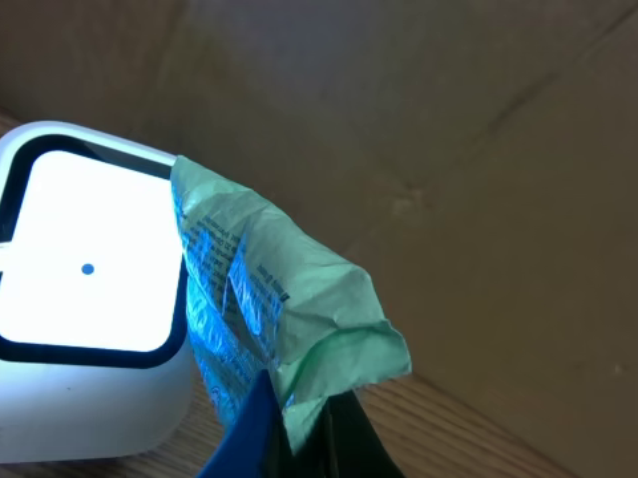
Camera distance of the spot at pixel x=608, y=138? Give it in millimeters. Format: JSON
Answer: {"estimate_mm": 188}
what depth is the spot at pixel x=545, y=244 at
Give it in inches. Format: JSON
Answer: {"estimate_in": 9.2}
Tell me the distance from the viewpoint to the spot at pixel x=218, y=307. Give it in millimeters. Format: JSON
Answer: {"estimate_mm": 113}
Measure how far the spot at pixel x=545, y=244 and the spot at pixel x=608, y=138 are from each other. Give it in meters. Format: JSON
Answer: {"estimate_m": 0.066}
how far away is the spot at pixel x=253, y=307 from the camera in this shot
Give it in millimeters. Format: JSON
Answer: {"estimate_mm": 89}
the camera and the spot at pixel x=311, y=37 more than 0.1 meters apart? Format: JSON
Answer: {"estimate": true}
